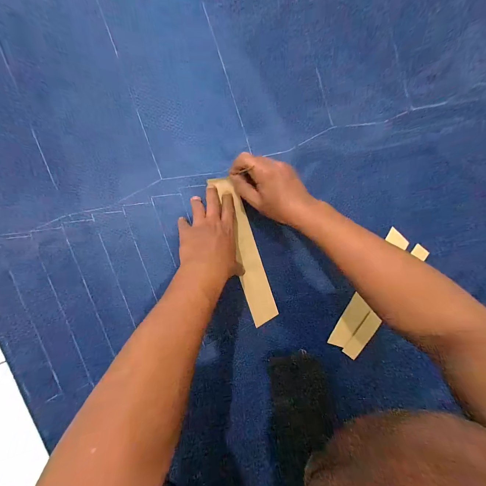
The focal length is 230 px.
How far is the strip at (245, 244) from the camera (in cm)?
40.6
